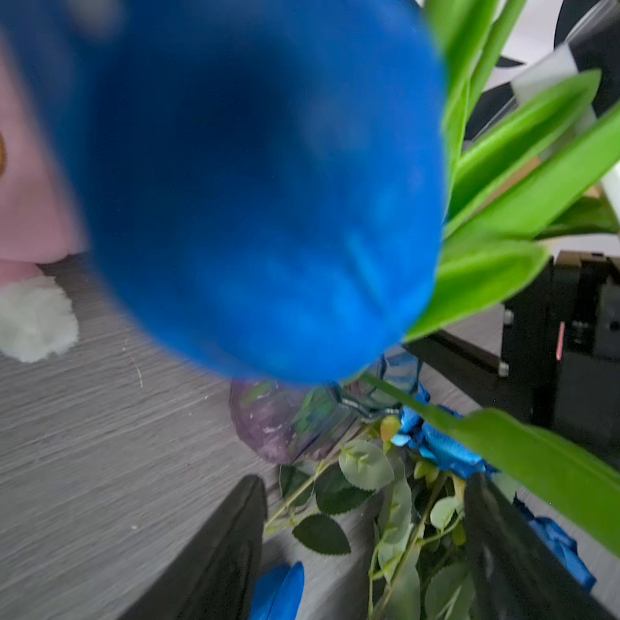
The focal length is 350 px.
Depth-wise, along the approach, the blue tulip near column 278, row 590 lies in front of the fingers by 5.4 centimeters.
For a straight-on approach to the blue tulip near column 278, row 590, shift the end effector 5.0 centimeters to the left and 16.4 centimeters down.
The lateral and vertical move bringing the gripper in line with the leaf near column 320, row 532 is 2.8 centimeters to the left and 16.4 centimeters down.
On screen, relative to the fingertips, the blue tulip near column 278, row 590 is lower.
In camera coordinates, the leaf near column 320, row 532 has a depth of 24.8 centimeters.
